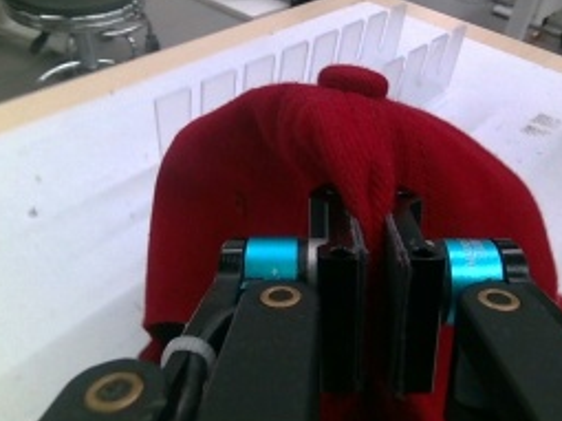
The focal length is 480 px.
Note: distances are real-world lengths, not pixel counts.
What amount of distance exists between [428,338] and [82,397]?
0.055m

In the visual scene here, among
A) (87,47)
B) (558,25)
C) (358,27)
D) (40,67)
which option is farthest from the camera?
(558,25)

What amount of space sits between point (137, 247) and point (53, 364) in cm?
7.8

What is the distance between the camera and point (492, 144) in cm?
40.1

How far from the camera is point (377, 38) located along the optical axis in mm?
445

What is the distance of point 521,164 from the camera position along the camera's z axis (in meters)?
0.382

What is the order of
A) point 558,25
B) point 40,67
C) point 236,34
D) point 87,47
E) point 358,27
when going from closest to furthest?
1. point 358,27
2. point 236,34
3. point 87,47
4. point 40,67
5. point 558,25

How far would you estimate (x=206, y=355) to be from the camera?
6.8 centimetres

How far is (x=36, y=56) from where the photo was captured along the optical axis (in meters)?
1.764

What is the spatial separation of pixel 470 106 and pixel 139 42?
1.728 metres

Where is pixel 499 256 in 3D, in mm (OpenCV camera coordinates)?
(38, 8, 80)

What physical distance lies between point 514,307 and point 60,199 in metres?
0.303

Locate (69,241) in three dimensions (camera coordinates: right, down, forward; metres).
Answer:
(-0.123, 0.018, 0.289)

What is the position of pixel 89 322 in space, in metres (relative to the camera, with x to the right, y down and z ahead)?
(-0.096, 0.057, 0.250)

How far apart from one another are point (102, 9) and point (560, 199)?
3.628ft

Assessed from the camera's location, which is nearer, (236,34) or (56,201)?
(56,201)

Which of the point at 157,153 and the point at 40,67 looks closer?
the point at 157,153

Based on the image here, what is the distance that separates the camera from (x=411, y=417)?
0.091 meters

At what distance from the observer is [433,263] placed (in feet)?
0.255

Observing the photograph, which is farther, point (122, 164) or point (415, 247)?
point (122, 164)

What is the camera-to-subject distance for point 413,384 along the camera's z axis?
0.086m

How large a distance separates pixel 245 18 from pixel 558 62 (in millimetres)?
1817

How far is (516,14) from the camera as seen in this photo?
1.899m
